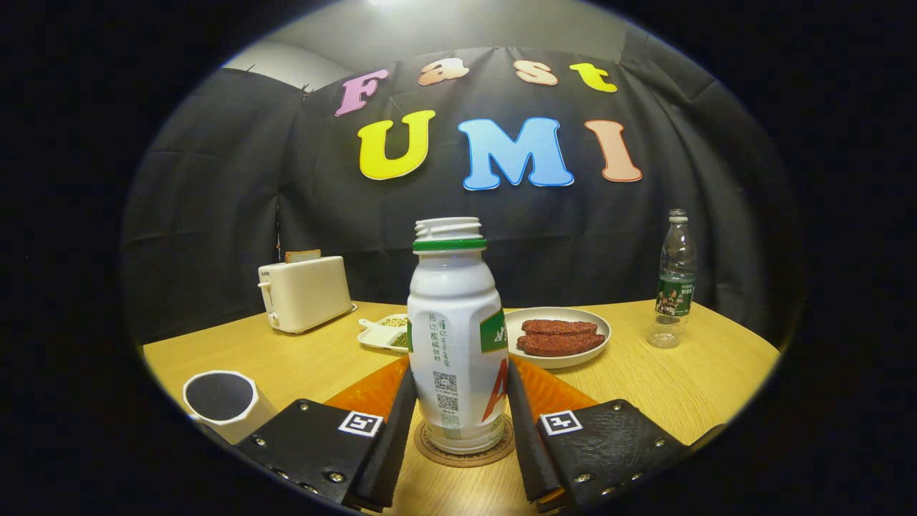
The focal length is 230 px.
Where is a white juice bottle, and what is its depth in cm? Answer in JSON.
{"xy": [456, 327], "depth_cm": 9.8}
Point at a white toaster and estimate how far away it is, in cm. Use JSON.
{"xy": [304, 285], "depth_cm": 42.0}
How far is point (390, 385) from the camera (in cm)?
10.2
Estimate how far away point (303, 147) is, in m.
0.717
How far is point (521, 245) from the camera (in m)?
0.636
